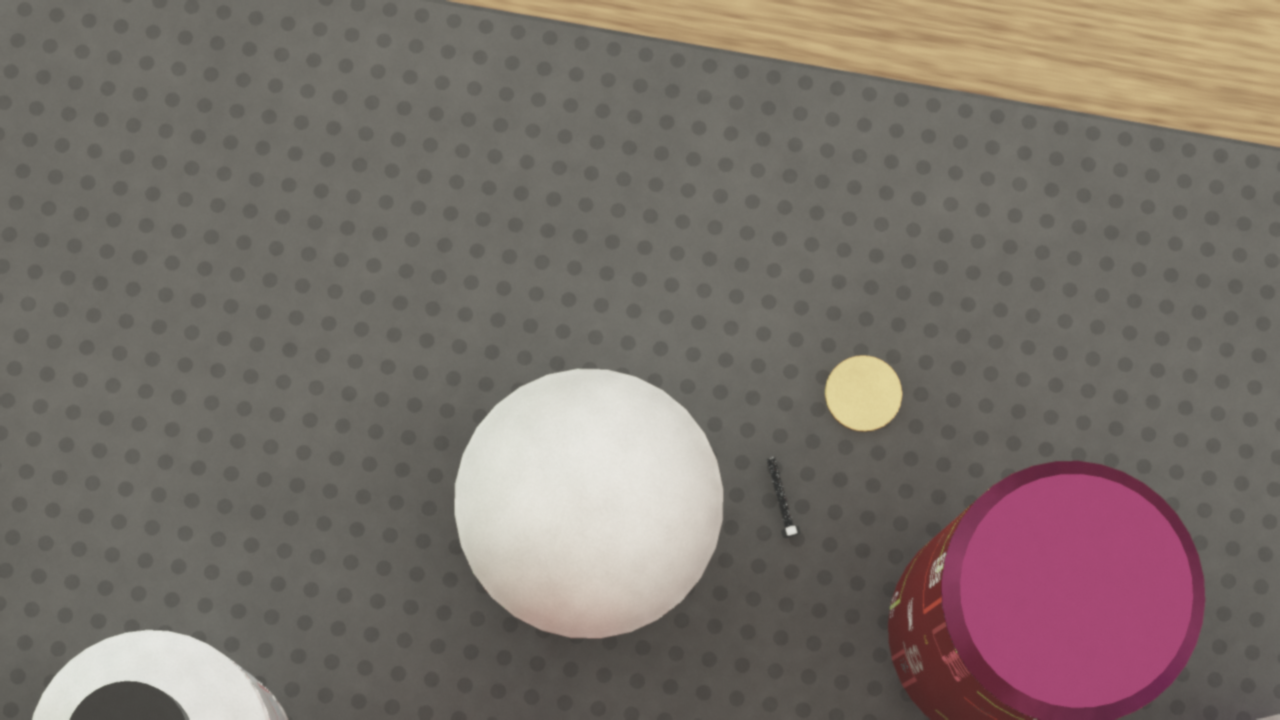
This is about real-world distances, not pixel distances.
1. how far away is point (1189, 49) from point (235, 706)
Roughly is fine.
121 cm.
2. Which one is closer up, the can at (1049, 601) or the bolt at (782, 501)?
The can.
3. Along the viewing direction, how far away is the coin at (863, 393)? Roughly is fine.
86 cm.
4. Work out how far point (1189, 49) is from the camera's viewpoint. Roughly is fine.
183 cm.
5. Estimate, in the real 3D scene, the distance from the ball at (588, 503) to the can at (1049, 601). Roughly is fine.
13 cm.
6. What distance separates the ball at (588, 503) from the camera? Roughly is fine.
78 cm.
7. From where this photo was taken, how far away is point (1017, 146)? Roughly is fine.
87 cm.
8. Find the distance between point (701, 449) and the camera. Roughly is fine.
80 cm.
